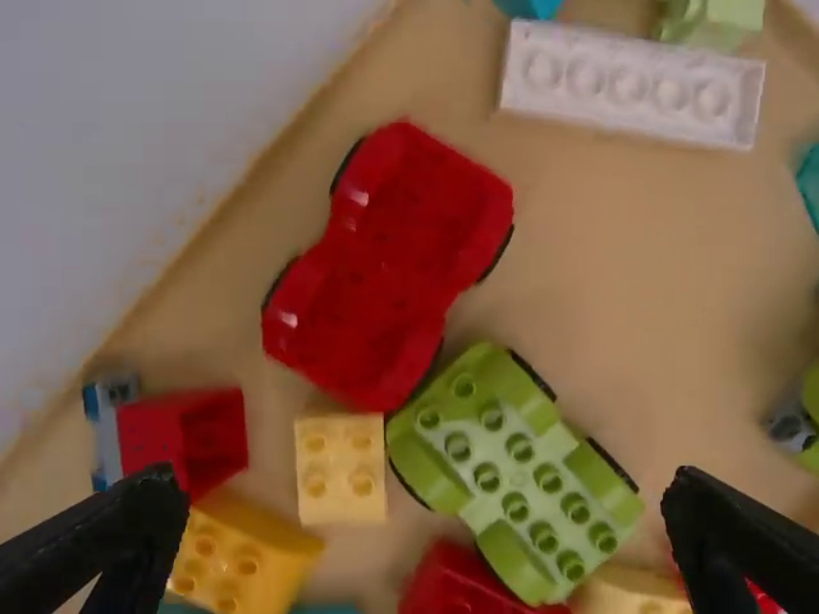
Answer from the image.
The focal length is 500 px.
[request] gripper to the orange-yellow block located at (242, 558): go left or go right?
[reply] left
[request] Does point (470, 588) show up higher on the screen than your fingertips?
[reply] no
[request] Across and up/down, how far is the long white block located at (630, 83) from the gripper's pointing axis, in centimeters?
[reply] right by 7.6 cm, up by 6.8 cm
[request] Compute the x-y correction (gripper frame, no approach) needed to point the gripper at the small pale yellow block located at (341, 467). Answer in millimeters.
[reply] left by 30 mm, down by 61 mm
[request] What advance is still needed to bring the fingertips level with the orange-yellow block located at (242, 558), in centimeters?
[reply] 5.5 cm
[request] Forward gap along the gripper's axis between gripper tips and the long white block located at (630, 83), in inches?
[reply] 5.1 in
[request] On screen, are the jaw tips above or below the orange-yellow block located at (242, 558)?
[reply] above
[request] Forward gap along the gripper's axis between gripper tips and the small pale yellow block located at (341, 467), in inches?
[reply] 2.8 in
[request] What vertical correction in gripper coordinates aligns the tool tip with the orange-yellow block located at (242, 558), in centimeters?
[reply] down by 9.1 cm
